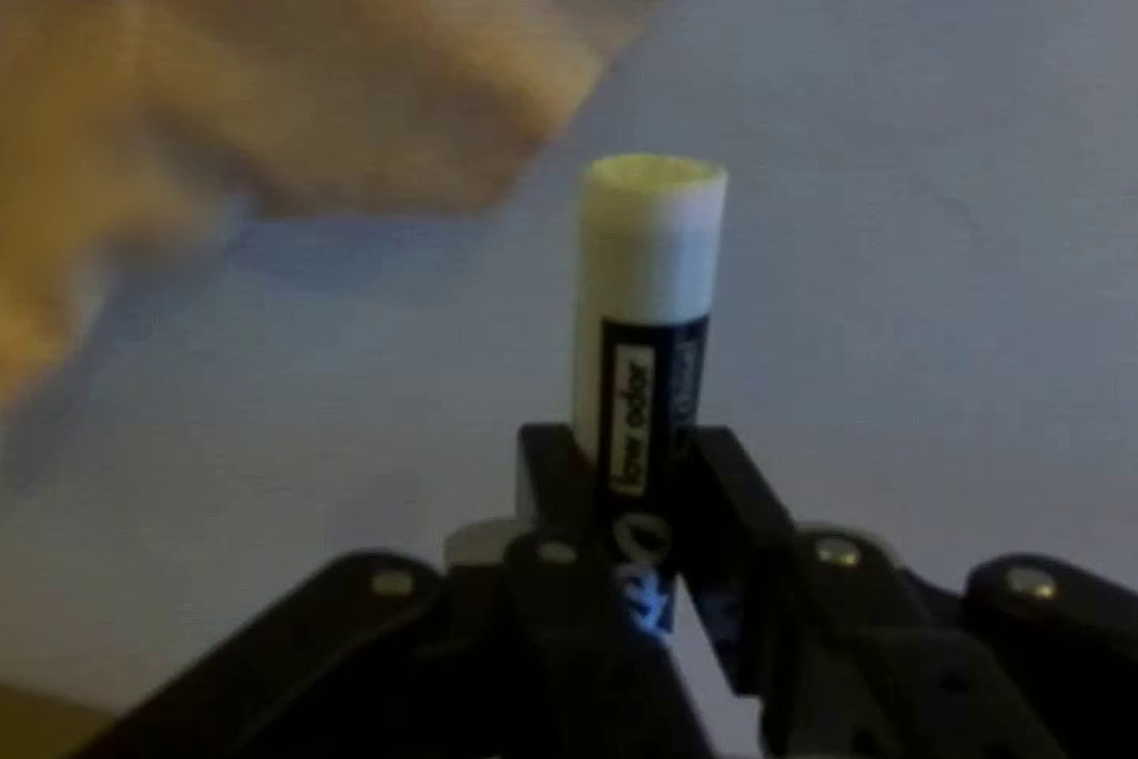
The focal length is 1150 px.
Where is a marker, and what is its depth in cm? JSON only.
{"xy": [649, 216], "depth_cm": 14.4}
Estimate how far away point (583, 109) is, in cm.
21.2
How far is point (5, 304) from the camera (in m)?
0.216
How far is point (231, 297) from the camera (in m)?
0.235
